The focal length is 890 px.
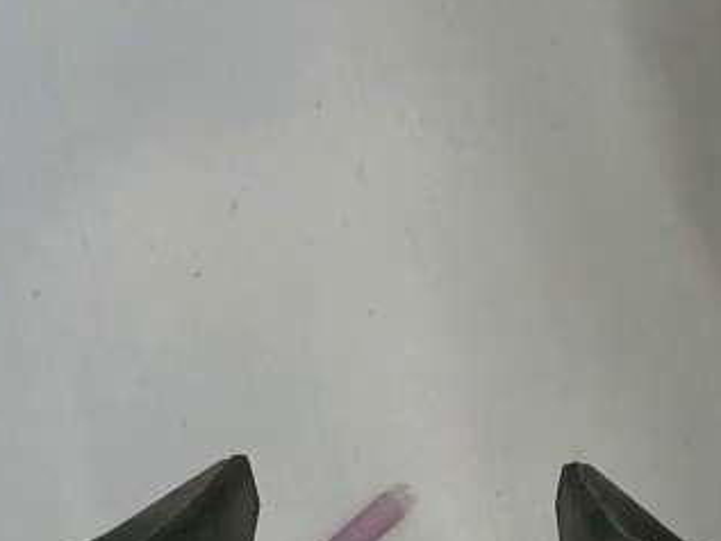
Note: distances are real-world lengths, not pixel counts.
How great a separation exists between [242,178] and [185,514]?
0.280 metres

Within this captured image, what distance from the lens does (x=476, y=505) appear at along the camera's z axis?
1.052 feet

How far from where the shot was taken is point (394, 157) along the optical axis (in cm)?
38.1

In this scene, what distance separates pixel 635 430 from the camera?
325mm

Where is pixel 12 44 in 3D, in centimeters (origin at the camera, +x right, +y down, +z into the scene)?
(-15.3, -9.9, 42.5)

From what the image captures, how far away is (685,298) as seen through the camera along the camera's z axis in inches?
13.49

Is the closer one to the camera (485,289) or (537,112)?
(485,289)

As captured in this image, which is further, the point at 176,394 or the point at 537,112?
the point at 537,112

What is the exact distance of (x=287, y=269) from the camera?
0.367 meters

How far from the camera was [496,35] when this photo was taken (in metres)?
0.399

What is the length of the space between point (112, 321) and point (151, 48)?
0.127 m

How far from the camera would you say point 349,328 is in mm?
354

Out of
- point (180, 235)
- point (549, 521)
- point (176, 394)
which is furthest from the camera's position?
point (180, 235)

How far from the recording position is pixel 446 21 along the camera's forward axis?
404 millimetres

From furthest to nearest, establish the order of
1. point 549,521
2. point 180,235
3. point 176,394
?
point 180,235
point 176,394
point 549,521

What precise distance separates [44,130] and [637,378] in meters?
0.271

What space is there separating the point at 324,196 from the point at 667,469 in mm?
176

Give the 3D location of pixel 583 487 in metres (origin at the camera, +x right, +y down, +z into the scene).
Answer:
(0.034, 0.033, 0.129)

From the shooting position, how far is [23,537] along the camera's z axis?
336 mm

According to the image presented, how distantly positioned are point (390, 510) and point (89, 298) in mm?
151

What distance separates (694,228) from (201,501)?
0.284m

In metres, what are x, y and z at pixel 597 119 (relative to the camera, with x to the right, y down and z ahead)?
(0.100, -0.063, 0.377)

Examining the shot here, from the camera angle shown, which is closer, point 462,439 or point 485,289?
point 462,439
